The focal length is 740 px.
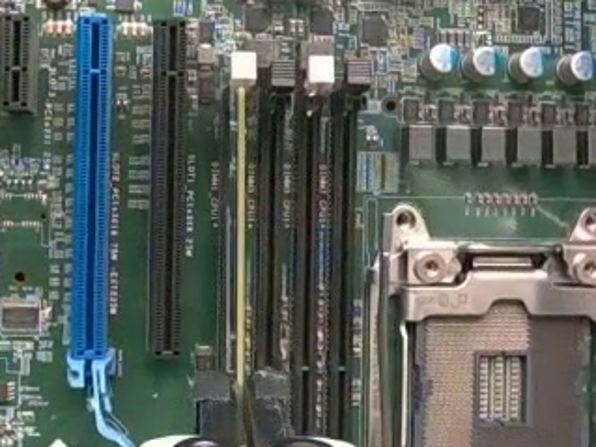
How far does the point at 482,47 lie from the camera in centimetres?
21.7

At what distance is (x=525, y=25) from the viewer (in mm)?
219

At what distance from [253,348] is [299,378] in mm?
15

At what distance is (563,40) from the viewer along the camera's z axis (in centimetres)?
22.3

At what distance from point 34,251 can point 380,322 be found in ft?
0.320

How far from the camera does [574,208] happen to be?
226 millimetres

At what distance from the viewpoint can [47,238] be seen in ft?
0.640

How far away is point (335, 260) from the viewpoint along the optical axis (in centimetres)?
21.0

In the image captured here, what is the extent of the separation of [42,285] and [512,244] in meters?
0.133

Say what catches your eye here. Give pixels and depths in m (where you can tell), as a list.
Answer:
- processor socket (507, 361): 0.222 m
- ram (240, 251)

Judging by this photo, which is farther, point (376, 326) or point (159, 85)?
point (376, 326)

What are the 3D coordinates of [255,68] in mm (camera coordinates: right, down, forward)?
(-11, -40, 189)

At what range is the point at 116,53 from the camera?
196 millimetres

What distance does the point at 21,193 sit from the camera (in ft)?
0.633

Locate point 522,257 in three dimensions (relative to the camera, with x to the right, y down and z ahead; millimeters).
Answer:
(63, 9, 220)

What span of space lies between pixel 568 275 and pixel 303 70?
0.096 m

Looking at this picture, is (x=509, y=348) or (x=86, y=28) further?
(x=509, y=348)
